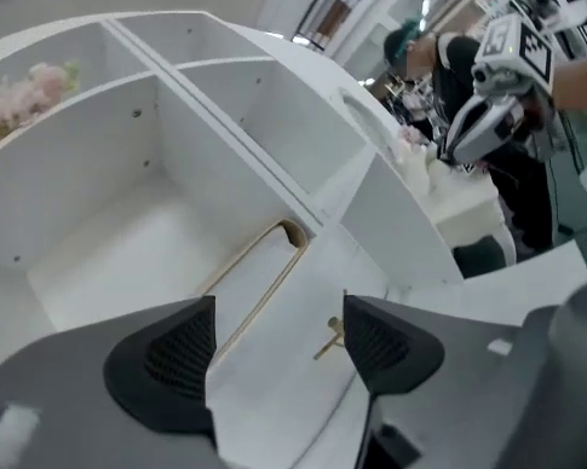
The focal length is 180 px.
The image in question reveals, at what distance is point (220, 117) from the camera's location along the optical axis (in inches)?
7.17

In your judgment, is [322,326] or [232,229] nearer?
[232,229]

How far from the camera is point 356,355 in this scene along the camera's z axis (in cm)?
8.1

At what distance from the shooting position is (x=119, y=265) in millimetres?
259

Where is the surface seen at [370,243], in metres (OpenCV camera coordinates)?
(0.252, 0.032, 0.579)

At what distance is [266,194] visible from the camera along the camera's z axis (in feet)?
0.672

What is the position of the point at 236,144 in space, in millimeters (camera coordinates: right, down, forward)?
(-64, -101, 184)

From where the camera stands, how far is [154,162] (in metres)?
0.296

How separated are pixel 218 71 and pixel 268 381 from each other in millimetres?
630

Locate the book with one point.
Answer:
[258, 268]

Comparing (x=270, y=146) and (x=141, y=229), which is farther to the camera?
(x=270, y=146)

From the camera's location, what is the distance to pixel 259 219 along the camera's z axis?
0.250 metres

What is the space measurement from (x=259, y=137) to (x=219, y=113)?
1.117 feet

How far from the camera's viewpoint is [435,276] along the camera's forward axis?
0.515 meters

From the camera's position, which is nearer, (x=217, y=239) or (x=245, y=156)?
(x=245, y=156)

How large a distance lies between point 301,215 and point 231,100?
33.7 centimetres

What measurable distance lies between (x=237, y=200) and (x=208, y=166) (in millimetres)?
65

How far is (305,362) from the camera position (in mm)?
411
